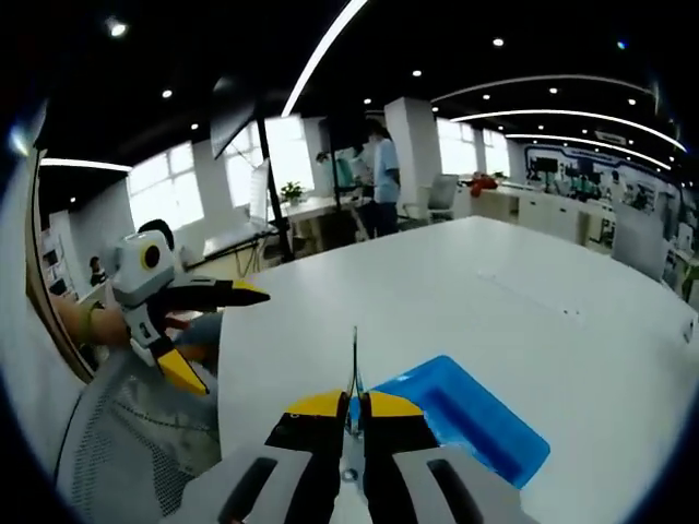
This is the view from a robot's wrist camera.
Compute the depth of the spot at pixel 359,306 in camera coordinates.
1.5 feet
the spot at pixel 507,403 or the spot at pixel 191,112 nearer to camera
The spot at pixel 507,403
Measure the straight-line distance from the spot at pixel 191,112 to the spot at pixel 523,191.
15.2 feet
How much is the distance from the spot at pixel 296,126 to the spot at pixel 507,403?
14.6 feet
